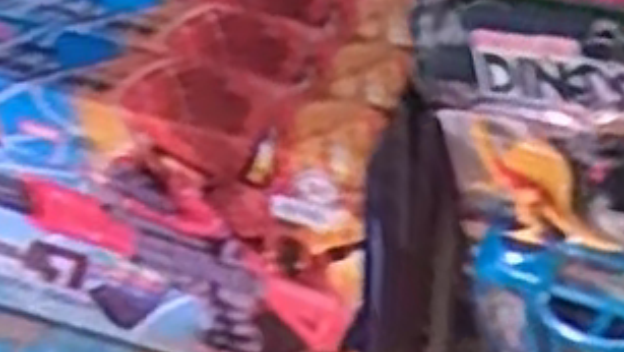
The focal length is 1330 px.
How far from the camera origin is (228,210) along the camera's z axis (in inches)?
26.97

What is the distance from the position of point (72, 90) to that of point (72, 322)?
0.186 meters

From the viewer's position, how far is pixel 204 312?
0.761 meters

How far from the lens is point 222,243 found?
27.95 inches

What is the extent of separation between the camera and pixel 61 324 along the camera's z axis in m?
0.819

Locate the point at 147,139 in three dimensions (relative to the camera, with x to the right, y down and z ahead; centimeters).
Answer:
(-8.3, -1.8, 67.5)

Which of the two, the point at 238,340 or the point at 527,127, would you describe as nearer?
the point at 527,127

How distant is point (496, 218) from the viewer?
64.9cm

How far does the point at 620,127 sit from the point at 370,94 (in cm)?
13.6

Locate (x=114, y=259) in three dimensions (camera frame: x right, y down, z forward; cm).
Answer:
(-11.2, 4.8, 75.9)

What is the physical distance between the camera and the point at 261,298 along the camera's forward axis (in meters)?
0.726

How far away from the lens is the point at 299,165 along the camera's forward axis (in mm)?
651

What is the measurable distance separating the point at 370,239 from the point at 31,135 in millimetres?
189

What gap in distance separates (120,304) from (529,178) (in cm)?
27.6

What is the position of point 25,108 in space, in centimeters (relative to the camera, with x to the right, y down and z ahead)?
(-15.0, -3.5, 69.9)

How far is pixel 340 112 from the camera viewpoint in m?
0.666

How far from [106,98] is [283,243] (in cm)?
11.7

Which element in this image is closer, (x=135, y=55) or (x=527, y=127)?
(x=527, y=127)

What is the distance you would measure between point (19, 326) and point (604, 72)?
43.0cm

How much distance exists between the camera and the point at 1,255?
79.6 cm

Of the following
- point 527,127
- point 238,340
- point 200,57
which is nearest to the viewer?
point 527,127

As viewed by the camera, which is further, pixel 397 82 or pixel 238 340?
pixel 238 340

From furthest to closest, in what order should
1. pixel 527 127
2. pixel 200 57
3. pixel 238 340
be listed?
1. pixel 238 340
2. pixel 200 57
3. pixel 527 127
